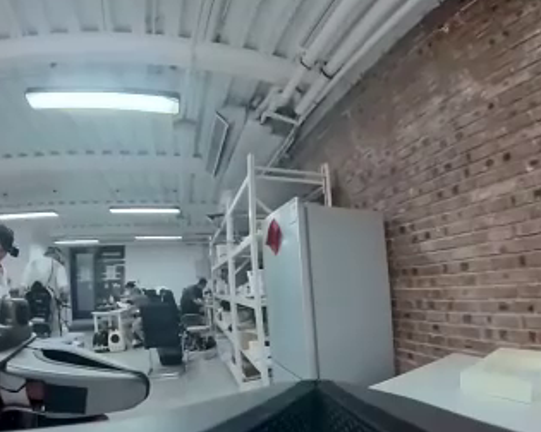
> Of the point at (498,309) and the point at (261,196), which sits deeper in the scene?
Of the point at (498,309) and the point at (261,196), the more distant from the viewpoint is the point at (261,196).
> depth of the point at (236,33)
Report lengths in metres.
Measured from the camera, the point at (236,33) is 1.87 m away.
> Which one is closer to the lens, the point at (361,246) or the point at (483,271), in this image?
From the camera's viewpoint, the closer of the point at (361,246) and the point at (483,271) is the point at (483,271).
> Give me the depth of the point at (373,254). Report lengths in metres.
The camera is separated from the point at (373,254) by 1.29 m.
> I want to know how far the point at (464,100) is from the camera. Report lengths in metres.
The depth of the point at (464,100) is 0.98 m.
